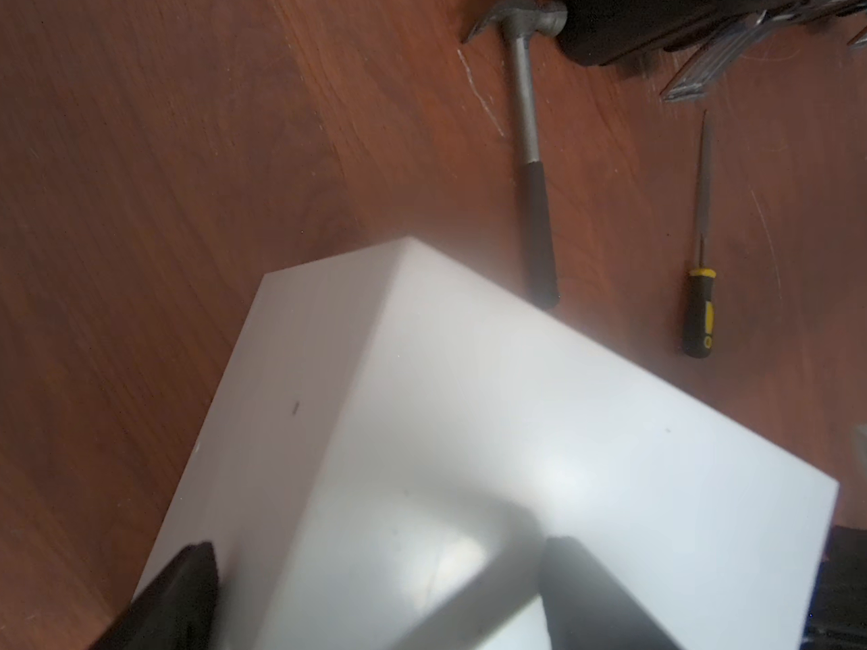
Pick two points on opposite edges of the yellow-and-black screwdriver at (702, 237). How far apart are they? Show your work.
Real size ≈ 16.0 cm
Endpoints: (697, 357), (707, 124)
Size in the image = √((707 − 697)² + (357 − 124)²) = 233 px
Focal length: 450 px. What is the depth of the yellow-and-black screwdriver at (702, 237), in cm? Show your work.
Depth = focal length × real size / size in the image = 450 × 16.0 / 233 = 30.9 cm
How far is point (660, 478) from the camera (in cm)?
11.0
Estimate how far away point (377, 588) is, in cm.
8.5
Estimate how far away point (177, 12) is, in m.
0.194
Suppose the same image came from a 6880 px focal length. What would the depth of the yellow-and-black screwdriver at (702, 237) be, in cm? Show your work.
Depth = focal length × real size / size in the image = 6880 × 16.0 / 233 = 472.4 cm
